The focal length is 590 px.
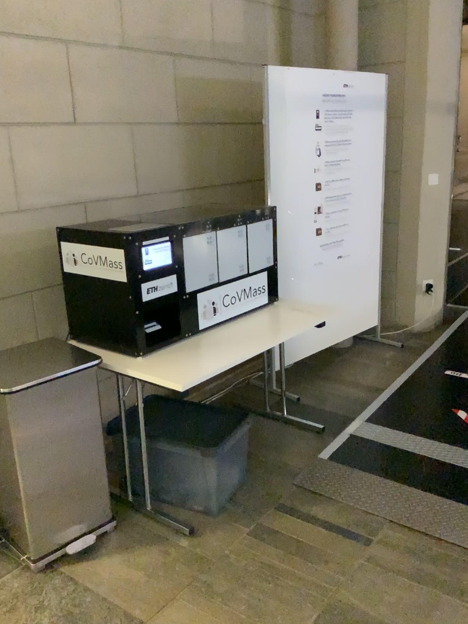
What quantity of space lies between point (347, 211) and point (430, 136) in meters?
0.93

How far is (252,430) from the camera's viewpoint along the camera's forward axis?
10.8 ft

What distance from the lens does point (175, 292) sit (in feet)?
8.36

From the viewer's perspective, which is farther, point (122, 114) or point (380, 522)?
point (122, 114)

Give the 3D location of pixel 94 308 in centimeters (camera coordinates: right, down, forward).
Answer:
(-59, -1, 251)

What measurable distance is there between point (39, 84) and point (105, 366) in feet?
4.69

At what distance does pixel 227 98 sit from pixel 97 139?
1.19 meters

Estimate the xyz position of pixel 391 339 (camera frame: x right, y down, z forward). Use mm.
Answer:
(1214, 211, 4534)

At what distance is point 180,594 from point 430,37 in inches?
152

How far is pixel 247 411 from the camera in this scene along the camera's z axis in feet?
11.4

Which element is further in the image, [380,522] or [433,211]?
[433,211]

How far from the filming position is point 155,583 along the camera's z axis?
217cm

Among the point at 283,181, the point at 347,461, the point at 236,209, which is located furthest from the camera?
the point at 236,209

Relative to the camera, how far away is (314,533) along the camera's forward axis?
2400 millimetres

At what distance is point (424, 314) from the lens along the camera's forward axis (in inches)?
185

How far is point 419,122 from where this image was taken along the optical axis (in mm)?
4248

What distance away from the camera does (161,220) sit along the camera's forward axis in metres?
3.40

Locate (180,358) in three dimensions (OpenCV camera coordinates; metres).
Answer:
(-0.22, 0.19, 2.41)

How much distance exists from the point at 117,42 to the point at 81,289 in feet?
4.80

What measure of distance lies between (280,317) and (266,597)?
1300 mm

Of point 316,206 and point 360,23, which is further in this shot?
point 360,23

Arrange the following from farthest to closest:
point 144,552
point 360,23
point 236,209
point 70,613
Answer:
point 360,23
point 236,209
point 144,552
point 70,613

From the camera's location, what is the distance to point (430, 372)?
377cm
